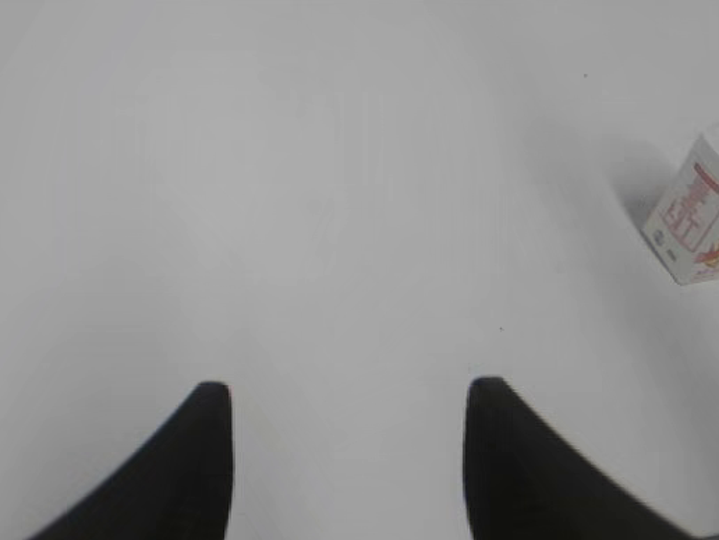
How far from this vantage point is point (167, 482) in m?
0.087

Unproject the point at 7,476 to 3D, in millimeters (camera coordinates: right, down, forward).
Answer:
(-183, 107, 360)

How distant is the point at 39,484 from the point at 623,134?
49.3 centimetres

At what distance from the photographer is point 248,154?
527mm

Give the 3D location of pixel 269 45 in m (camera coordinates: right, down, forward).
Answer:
(-0.083, -0.207, 0.620)

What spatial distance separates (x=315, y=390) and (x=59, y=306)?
170mm

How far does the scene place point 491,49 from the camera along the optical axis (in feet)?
2.105

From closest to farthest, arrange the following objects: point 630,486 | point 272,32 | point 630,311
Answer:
point 630,486 → point 630,311 → point 272,32

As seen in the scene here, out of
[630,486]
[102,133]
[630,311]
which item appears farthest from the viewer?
[102,133]

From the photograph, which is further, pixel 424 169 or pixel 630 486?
pixel 424 169

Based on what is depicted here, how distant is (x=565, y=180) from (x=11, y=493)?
0.422 metres

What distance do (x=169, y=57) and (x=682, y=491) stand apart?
1.660ft

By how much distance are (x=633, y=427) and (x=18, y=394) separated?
34.8 centimetres

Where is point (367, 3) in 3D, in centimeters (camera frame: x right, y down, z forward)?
(0.8, -26.8, 67.9)

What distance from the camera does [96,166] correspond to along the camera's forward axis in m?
0.505

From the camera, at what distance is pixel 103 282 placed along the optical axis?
0.440 metres

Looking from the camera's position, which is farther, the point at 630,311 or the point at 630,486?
the point at 630,311

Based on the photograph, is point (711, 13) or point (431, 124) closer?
point (431, 124)

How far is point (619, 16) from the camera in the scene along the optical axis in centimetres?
69.3

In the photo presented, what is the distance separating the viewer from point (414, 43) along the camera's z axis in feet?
2.092

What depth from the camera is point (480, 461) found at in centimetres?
11.1

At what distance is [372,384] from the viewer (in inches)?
16.12

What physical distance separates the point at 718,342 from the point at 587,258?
0.093 meters
